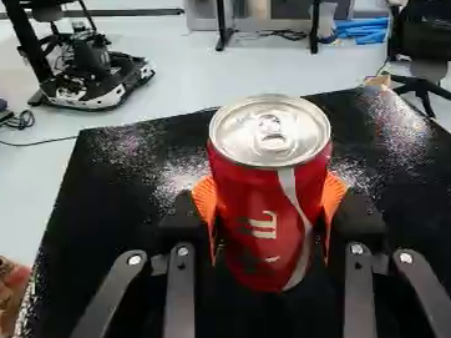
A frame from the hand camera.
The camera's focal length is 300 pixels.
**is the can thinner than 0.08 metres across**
Yep

